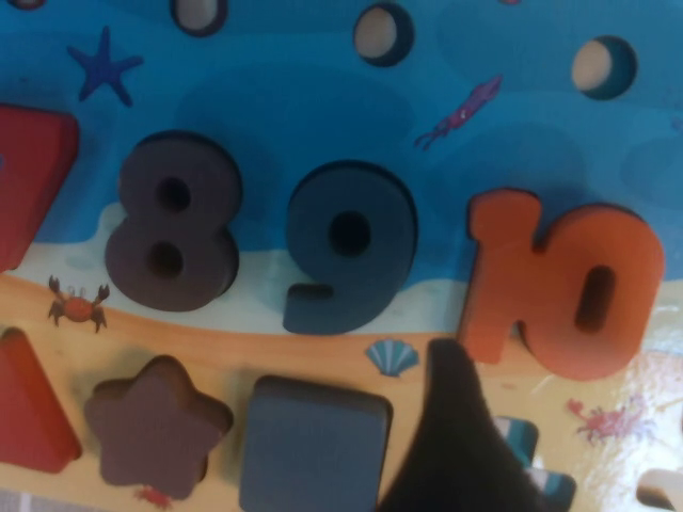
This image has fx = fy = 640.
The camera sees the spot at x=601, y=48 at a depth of 5.3 inches.
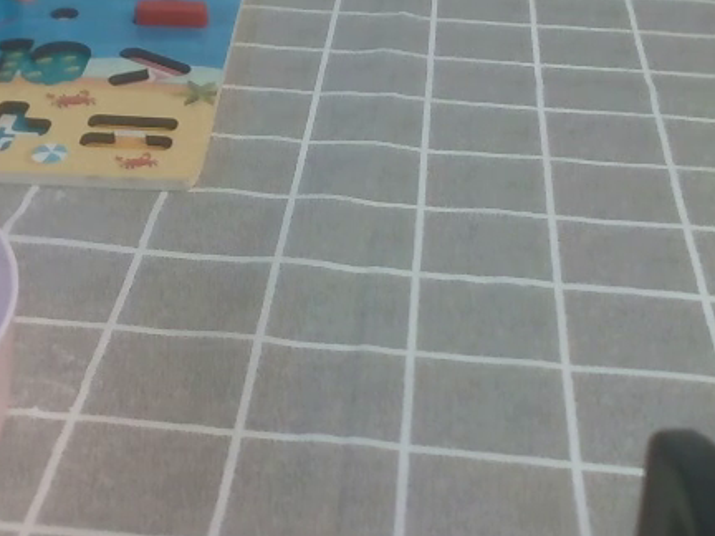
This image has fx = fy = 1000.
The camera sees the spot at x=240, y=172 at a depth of 15.3 inches.
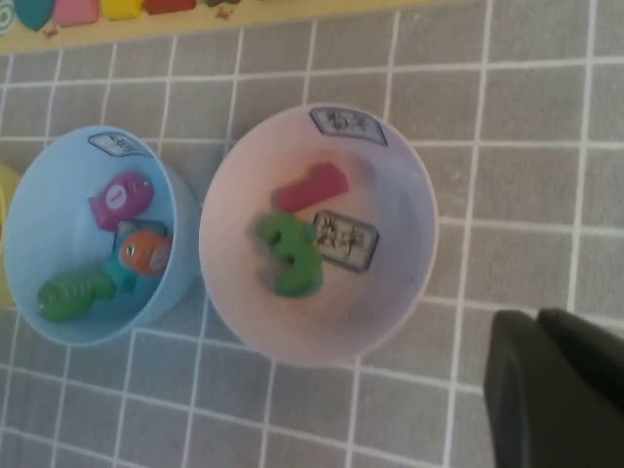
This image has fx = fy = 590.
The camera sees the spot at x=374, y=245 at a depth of 12.2 inches.
